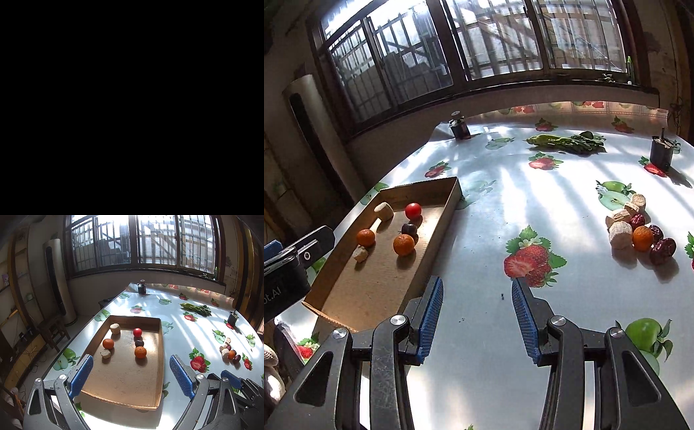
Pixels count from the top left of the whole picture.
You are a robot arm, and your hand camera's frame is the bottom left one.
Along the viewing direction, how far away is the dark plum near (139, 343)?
29.0 cm
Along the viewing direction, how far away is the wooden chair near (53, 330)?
145.2 cm
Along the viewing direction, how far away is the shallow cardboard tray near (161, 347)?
27.0 cm
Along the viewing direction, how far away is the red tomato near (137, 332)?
32.3 cm
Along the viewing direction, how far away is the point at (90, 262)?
147.5 cm
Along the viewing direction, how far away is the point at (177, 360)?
9.4 cm
